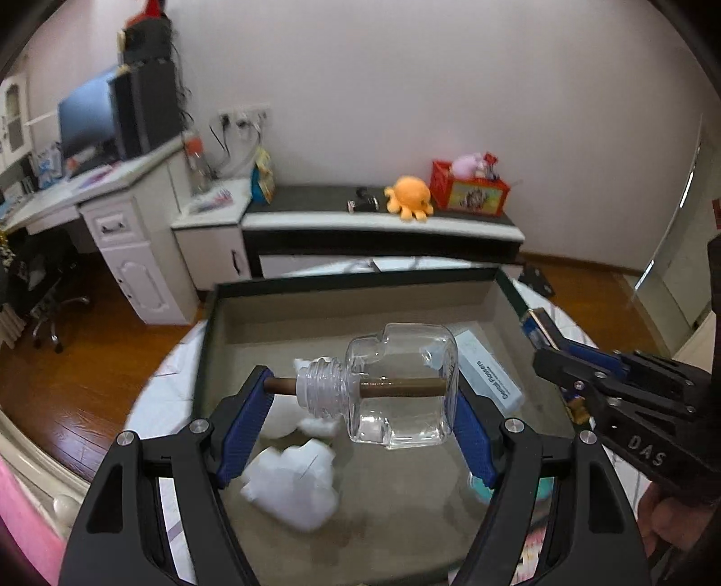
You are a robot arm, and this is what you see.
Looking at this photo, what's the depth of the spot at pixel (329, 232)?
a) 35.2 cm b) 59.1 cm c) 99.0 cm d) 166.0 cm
c)
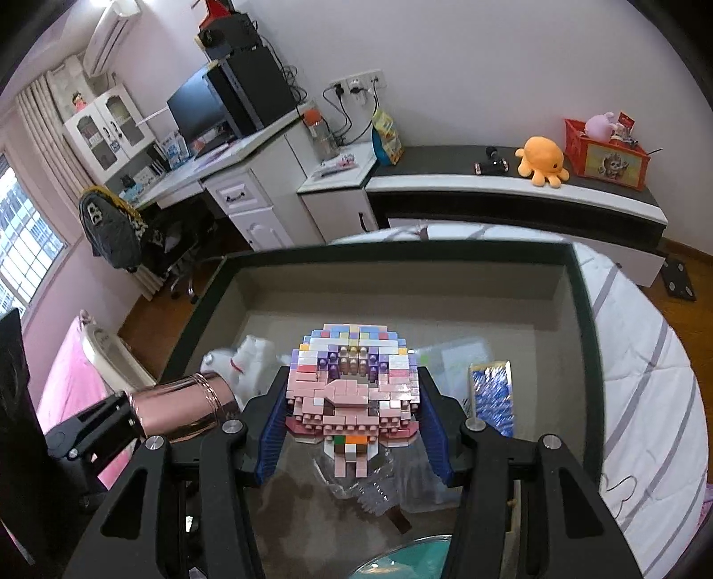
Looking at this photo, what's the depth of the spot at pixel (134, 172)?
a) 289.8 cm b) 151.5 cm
b)
